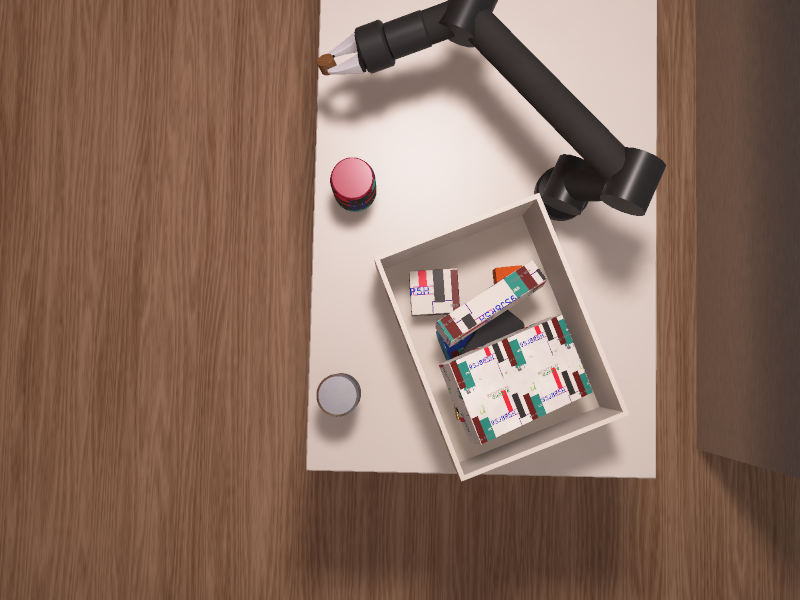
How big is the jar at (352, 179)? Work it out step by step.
True span: about 10.1 cm
Edge pixels: (345, 158), (362, 209)
Span in the image = sqrt((362 - 345)^2 + (209 - 158)^2) = 54 px
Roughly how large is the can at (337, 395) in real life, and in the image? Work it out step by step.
True span: about 7.6 cm
Edge pixels: (316, 395), (360, 395)
Span in the image = 360 - 316 = 44 px
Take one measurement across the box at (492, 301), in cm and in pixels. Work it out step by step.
True span: about 20.8 cm
Edge pixels: (441, 335), (540, 271)
Span in the image = sqrt((540 - 441)^2 + (335 - 271)^2) = 118 px
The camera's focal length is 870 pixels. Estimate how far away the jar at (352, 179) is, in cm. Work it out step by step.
Distance from the camera = focal length * true span / span in the image = 870 * 10.1 / 54 = 162.7 cm
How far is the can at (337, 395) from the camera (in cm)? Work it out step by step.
Distance from the camera = focal length * true span / span in the image = 870 * 7.6 / 44 = 150.3 cm
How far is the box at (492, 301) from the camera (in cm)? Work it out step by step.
Distance from the camera = focal length * true span / span in the image = 870 * 20.8 / 118 = 153.4 cm
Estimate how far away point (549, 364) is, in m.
1.495
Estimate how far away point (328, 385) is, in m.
1.500
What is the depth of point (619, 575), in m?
2.301
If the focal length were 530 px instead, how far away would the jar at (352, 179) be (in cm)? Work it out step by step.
Distance from the camera = focal length * true span / span in the image = 530 * 10.1 / 54 = 99.1 cm
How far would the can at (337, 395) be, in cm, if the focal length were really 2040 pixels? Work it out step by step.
Distance from the camera = focal length * true span / span in the image = 2040 * 7.6 / 44 = 352.4 cm
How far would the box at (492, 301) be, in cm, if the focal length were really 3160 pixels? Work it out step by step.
Distance from the camera = focal length * true span / span in the image = 3160 * 20.8 / 118 = 557.0 cm
